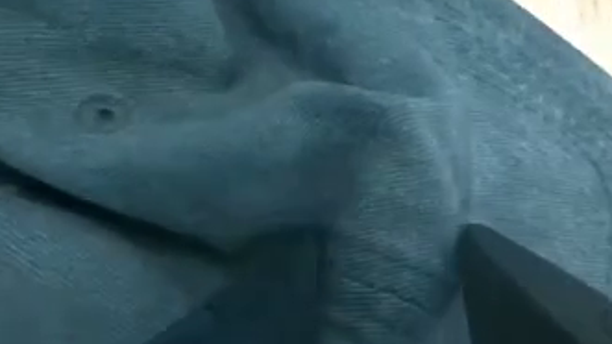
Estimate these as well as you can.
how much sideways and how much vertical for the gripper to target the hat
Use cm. 5.0 cm left, 3.1 cm up
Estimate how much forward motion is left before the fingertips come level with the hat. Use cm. 1.6 cm
